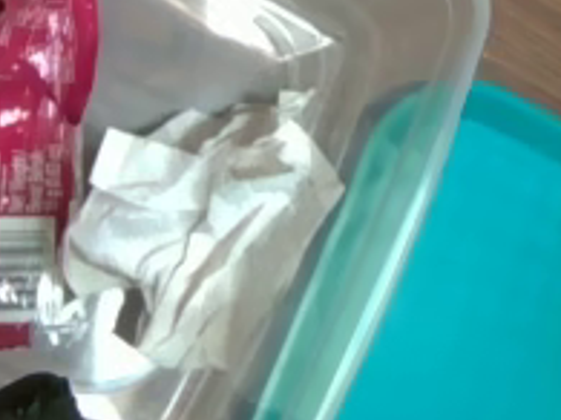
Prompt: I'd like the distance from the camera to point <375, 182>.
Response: Roughly 355 mm from the viewpoint.

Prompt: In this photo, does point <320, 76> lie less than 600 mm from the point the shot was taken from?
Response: yes

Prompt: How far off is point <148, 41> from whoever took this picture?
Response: 360 mm, roughly.

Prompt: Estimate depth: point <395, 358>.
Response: Point <395, 358> sits about 384 mm away.

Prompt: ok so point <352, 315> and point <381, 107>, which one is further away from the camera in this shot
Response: It would be point <381, 107>.

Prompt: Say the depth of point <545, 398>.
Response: It's roughly 402 mm from the lens.

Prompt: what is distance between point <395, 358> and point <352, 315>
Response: 112 mm or so.

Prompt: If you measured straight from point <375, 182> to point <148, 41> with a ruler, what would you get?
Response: Close to 97 mm.

